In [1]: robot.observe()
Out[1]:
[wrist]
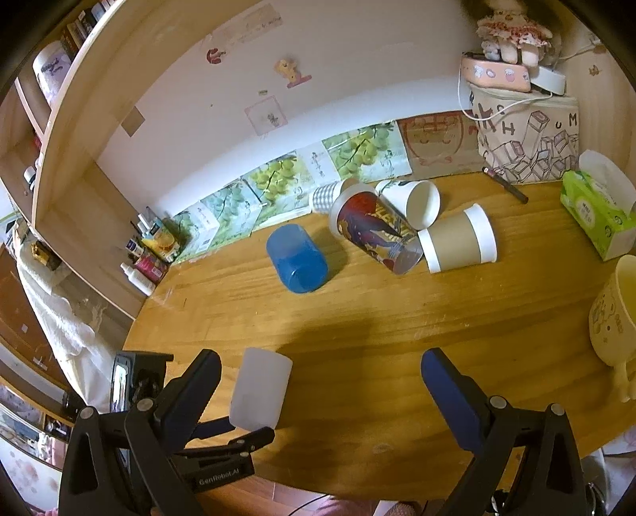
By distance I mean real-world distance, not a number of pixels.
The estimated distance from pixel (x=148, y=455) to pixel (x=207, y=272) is 54.1 cm.
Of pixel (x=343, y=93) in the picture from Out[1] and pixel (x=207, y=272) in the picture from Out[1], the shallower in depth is pixel (x=343, y=93) in the picture from Out[1].
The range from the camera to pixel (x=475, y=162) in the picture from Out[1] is 37.5 cm.
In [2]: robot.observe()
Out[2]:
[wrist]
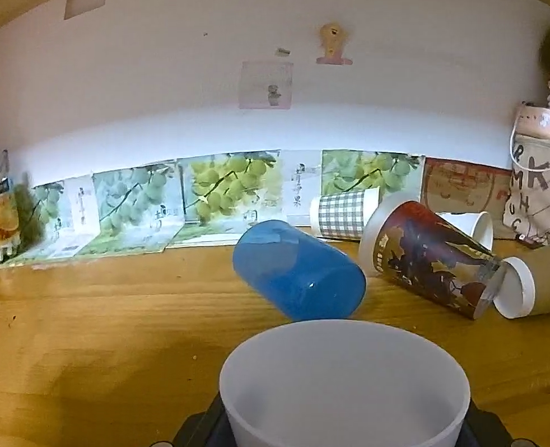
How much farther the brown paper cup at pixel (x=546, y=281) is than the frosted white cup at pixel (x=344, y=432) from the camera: 11.5 cm.
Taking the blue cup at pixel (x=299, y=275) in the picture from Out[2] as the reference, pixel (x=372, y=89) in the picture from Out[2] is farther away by 23.2 cm.
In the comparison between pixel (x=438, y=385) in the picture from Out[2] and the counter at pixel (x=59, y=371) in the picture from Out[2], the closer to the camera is pixel (x=438, y=385) in the picture from Out[2].
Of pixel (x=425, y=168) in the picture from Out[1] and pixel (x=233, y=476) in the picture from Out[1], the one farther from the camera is pixel (x=425, y=168) in the picture from Out[1].
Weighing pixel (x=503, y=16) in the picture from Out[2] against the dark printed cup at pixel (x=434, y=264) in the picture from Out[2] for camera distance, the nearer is the dark printed cup at pixel (x=434, y=264) in the picture from Out[2].
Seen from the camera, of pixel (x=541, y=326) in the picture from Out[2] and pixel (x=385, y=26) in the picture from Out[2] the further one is pixel (x=385, y=26) in the picture from Out[2].
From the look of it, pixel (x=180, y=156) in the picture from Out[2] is 51.1 cm from the camera.
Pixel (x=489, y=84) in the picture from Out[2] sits 45.4 cm from the camera.
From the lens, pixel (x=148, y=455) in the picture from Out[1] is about 4.1 cm away.
